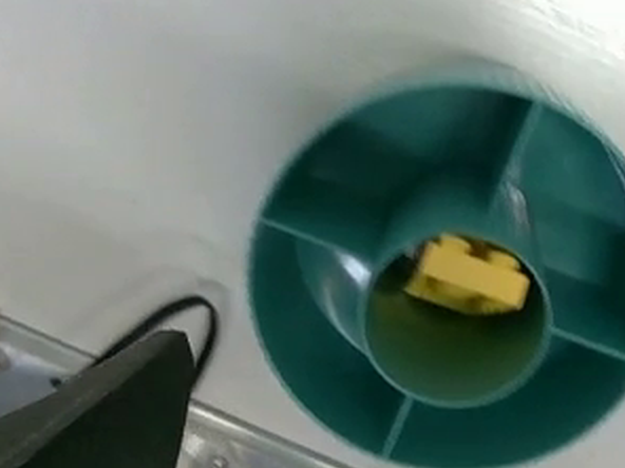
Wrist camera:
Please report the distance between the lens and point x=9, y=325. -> 43.2 cm
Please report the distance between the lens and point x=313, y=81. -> 37.0 cm
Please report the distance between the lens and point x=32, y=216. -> 41.5 cm
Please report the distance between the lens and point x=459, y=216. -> 27.0 cm
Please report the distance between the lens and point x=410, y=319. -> 29.7 cm
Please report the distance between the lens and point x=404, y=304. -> 29.7 cm
